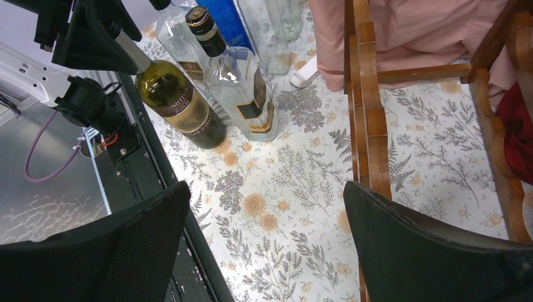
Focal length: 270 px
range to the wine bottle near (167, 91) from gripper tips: 307 millimeters
